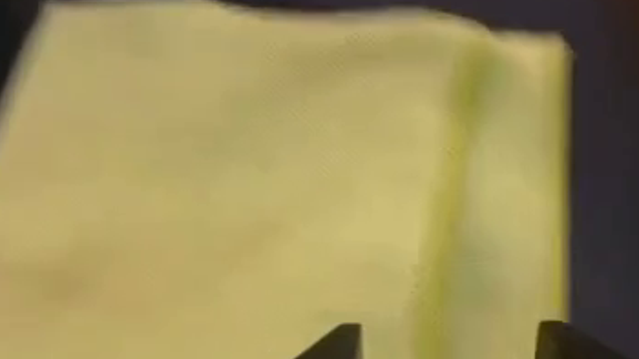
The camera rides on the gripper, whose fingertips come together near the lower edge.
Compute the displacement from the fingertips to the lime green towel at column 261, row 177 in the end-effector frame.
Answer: 5.0 cm left; 1.1 cm up; 8.3 cm forward
